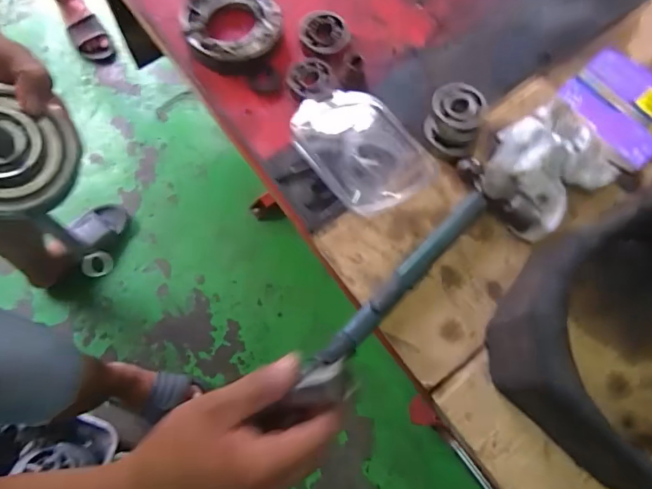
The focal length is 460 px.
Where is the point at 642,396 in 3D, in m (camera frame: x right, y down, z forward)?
(0.310, 0.150, 0.487)

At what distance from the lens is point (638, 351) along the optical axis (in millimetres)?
500

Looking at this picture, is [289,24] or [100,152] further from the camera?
[100,152]

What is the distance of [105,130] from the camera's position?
124.9cm

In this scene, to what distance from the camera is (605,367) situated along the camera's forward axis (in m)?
0.489

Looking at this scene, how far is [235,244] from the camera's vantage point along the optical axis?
1.191m

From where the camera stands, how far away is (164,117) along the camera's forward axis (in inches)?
50.56

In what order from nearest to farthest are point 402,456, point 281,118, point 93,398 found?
point 281,118 < point 93,398 < point 402,456

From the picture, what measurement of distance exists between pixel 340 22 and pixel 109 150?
904 mm

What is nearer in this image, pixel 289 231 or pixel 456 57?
pixel 456 57

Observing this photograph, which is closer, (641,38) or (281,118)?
(281,118)

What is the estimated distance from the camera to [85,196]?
46.69 inches

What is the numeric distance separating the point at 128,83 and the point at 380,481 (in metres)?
1.247

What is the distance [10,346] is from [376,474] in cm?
82.2

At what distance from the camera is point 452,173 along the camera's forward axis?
1.760 ft

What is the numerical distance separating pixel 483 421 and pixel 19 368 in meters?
0.552

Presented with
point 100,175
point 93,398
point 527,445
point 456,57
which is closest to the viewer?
point 527,445

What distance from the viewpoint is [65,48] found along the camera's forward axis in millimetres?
1298

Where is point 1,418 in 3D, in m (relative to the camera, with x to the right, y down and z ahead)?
(-0.440, 0.236, 0.592)

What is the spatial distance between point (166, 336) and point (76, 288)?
26.5 centimetres

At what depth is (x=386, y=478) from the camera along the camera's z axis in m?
1.067

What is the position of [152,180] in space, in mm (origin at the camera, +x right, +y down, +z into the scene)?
(-479, -177, 1235)

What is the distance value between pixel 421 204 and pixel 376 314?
0.471 feet
